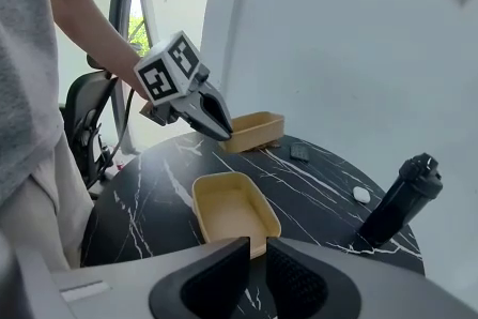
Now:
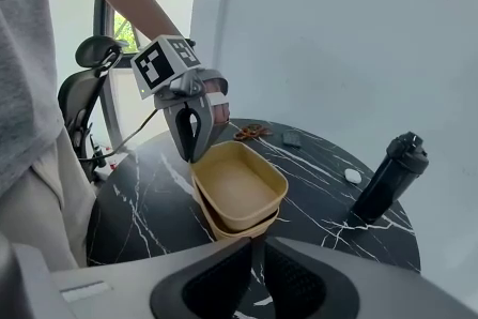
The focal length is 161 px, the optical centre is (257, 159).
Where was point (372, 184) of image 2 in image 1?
[382, 206]
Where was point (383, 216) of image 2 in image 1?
[391, 240]
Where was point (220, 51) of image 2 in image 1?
[231, 61]
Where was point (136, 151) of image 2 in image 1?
[140, 156]
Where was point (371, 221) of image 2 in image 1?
[378, 244]
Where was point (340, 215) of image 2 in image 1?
[346, 237]
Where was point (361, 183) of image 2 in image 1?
[370, 203]
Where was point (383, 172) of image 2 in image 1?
[394, 194]
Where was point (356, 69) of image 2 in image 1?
[369, 82]
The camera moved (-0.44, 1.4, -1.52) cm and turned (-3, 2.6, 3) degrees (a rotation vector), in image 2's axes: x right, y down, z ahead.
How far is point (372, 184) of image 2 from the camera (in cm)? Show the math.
Match in image 1: (382, 206)
Lens distortion: too large to triangulate
Estimated depth ~ 31.2 cm
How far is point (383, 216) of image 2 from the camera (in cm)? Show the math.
Match in image 1: (391, 240)
Lens distortion: too large to triangulate
Estimated depth ~ 34.2 cm
